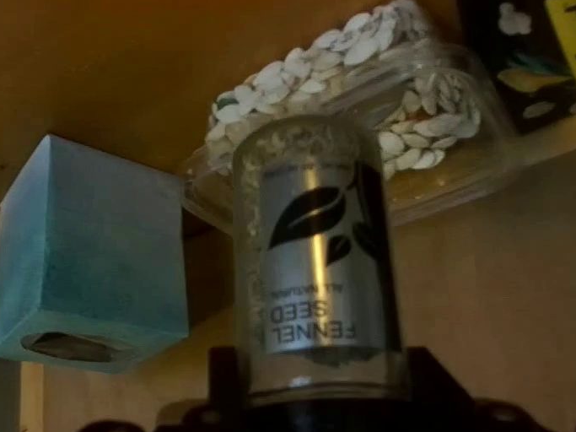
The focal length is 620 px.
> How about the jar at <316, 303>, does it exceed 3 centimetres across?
yes
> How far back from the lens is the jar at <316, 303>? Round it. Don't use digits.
fifteen centimetres
